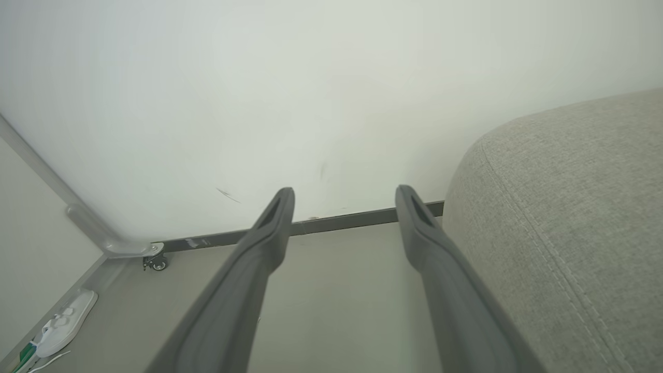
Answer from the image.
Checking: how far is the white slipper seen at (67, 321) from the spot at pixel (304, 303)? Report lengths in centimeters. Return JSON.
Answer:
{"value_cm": 64.7}
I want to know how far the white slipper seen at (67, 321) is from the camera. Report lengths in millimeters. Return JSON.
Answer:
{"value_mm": 630}
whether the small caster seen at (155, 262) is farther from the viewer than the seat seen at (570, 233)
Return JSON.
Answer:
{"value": true}
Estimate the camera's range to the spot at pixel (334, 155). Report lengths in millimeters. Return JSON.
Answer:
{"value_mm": 559}
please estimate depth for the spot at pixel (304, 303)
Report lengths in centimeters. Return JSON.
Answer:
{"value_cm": 54.7}
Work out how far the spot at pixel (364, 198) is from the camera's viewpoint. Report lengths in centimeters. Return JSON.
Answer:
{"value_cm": 62.5}
